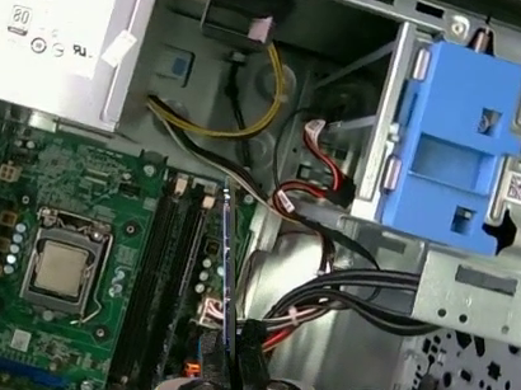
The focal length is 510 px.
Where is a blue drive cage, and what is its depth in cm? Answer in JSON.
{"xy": [456, 113], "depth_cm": 20.7}
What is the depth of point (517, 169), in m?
0.217
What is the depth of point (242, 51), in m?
0.366
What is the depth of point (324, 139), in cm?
31.4
